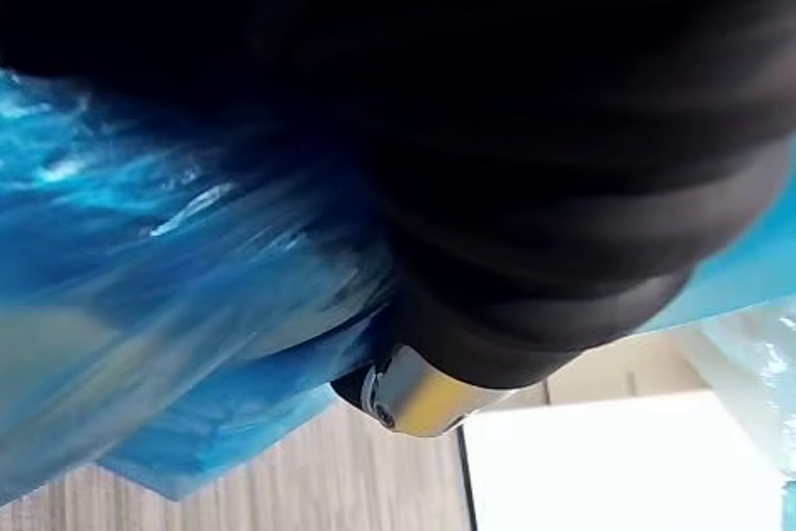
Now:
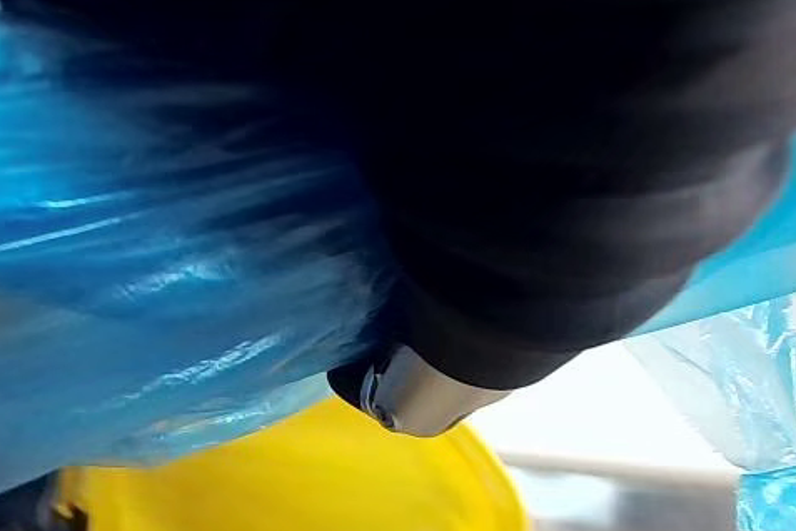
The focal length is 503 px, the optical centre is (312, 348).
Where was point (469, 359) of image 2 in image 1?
on the gripper
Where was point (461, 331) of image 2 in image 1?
on the gripper
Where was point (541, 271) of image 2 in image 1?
on the gripper
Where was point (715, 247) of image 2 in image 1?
on the gripper
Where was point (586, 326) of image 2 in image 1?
on the gripper
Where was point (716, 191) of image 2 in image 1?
on the gripper
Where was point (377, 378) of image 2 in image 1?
on the gripper
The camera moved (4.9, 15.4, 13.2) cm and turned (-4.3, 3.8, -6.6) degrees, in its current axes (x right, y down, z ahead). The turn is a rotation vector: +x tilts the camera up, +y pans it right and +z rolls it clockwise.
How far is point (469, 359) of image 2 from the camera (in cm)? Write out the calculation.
Same point in image 1: it moves with the camera, so can't triangulate
Estimated depth ≈ 8.4 cm
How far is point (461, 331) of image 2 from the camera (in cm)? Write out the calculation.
Same point in image 1: it moves with the camera, so can't triangulate
Estimated depth ≈ 7.9 cm
